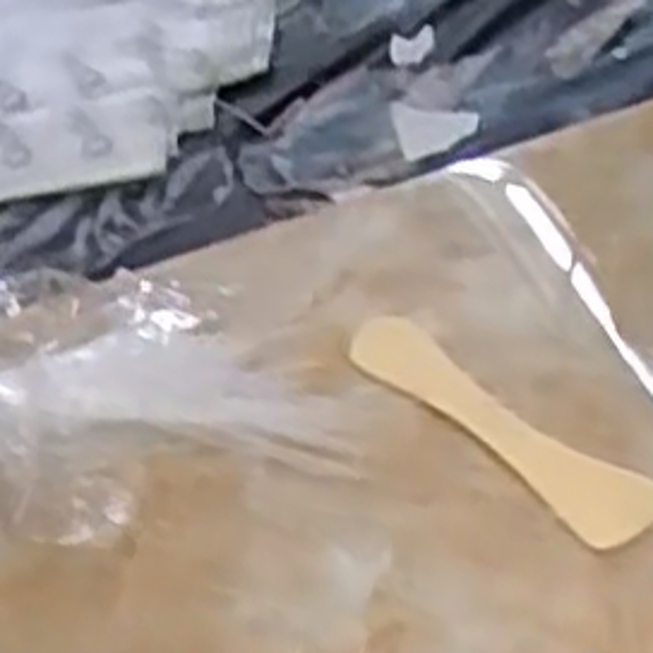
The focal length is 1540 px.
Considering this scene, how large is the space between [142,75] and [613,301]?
0.990 ft

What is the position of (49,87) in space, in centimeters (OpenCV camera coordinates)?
(-14.3, -12.5, 81.4)

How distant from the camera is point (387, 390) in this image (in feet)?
2.000

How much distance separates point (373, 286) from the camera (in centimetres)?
66.6

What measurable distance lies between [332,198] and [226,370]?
17.2 cm

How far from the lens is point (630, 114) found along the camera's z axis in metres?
0.735

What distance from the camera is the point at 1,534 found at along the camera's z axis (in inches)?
22.97

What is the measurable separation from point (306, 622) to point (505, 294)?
6.93 inches

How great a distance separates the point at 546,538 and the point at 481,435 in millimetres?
59

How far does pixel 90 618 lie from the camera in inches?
21.77

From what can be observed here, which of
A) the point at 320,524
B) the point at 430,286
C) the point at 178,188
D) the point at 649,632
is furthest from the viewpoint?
the point at 178,188

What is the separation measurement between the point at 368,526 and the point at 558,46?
0.380 m

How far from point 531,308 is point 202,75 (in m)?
0.279

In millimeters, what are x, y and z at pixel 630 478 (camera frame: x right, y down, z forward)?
(110, 55, 553)

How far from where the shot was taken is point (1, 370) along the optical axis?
589 millimetres

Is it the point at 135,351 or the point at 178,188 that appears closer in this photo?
the point at 135,351

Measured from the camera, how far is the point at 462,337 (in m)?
0.627

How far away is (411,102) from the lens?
82.5 centimetres

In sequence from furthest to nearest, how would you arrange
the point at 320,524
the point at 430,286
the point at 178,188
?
the point at 178,188
the point at 430,286
the point at 320,524

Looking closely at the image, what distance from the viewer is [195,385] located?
597mm

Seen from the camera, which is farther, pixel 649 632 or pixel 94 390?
pixel 94 390

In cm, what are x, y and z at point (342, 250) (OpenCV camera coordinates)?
(0.7, -3.4, 69.2)

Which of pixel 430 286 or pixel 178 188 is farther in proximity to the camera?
pixel 178 188
